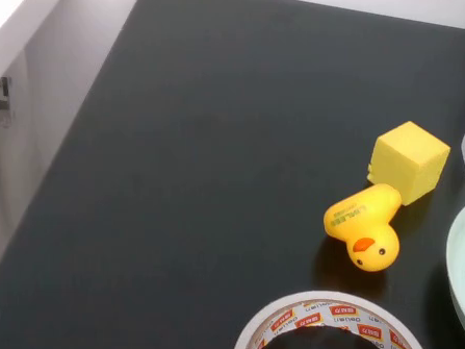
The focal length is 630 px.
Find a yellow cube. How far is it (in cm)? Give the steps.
Position in the image: (409, 156)
Edge pixels: (376, 142), (437, 182)
Apparent size = sqrt((437 - 376)**2 + (182 - 142)**2) = 73 px
Physical size ~ 5.2 cm
Distance from the camera = focal length * physical size / apparent size = 630 * 5.2 / 73 = 44.9 cm
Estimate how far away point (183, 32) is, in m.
0.566
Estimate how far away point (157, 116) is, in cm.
46.3
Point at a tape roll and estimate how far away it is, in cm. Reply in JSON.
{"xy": [305, 309], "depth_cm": 32.6}
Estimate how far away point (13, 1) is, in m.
0.544
